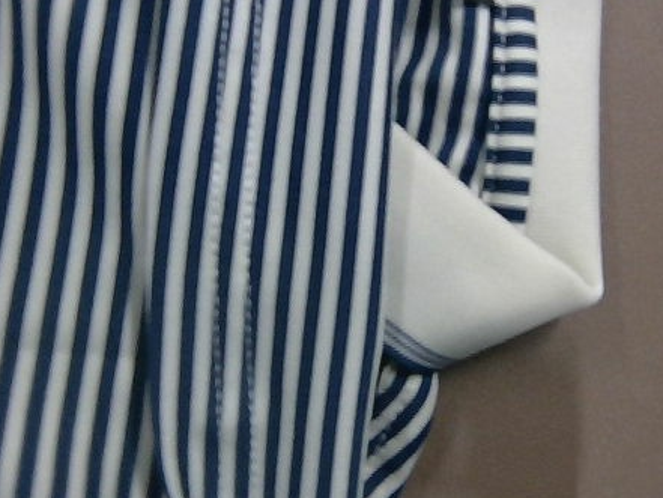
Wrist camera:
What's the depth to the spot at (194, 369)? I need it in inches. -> It's 5.6 in away.
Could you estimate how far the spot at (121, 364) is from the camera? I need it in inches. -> About 5.8 in.
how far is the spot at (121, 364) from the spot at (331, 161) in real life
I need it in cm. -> 5.9 cm
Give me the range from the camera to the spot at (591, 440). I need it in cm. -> The camera is 16.6 cm from the spot at (591, 440).
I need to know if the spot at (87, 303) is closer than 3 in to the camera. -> no
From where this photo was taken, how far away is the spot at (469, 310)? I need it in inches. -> 5.8 in, roughly.
